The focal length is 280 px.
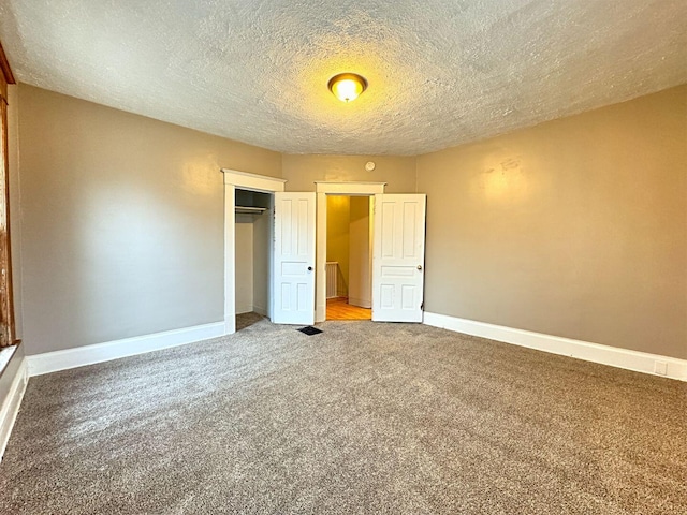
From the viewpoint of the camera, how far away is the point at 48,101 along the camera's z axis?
8.80 ft

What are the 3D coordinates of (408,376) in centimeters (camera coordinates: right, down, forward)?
(64, 117, 278)

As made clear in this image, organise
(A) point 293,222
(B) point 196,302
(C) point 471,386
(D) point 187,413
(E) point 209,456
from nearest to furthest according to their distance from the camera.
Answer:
1. (E) point 209,456
2. (D) point 187,413
3. (C) point 471,386
4. (B) point 196,302
5. (A) point 293,222

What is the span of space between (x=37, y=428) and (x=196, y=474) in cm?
133

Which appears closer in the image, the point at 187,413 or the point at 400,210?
the point at 187,413

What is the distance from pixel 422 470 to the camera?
5.26 feet

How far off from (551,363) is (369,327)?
228cm

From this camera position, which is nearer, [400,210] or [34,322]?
[34,322]

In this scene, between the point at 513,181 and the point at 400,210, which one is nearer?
the point at 513,181

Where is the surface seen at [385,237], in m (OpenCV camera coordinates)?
(0.71, -0.33, 4.71)

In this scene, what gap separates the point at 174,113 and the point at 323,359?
3.22 metres

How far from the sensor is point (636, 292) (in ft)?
9.61

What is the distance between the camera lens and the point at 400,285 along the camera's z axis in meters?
4.71

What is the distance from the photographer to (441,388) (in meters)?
2.53

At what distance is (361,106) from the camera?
2.99 m

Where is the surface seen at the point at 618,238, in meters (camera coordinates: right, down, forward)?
(2.95, -0.20, 3.01)

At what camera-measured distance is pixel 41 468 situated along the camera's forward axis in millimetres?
1586

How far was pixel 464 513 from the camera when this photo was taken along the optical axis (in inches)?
52.7

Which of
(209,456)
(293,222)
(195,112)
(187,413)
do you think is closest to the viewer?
(209,456)

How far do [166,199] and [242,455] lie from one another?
2989 mm

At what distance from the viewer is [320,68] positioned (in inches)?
91.5

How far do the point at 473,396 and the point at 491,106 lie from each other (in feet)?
9.46

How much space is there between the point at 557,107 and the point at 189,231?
451 cm
